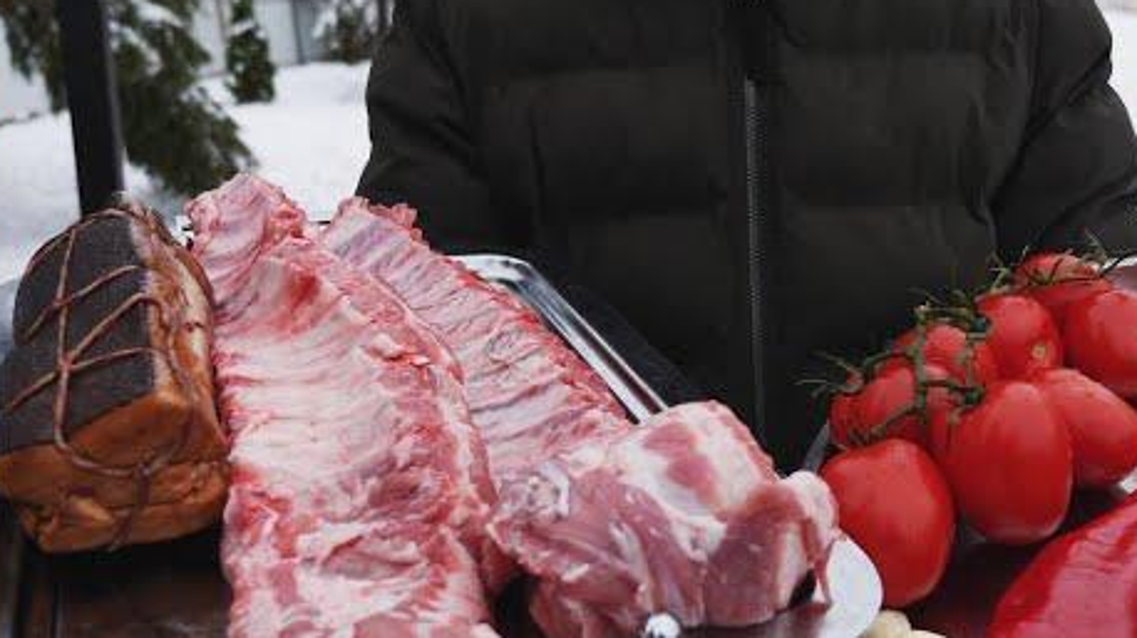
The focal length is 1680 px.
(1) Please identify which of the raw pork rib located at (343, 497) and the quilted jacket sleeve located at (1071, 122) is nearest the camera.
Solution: The raw pork rib.
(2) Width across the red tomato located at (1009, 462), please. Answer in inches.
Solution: 2.7 inches.
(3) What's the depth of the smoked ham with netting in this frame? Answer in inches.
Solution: 35.4 inches.
